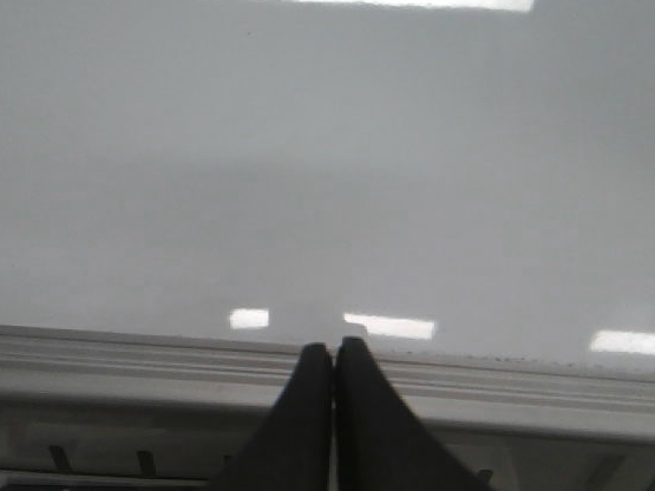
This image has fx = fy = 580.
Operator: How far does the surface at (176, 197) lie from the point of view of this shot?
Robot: 18.7 cm
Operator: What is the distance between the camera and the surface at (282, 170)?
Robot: 19.0 cm
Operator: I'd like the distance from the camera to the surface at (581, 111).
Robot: 20.4 cm
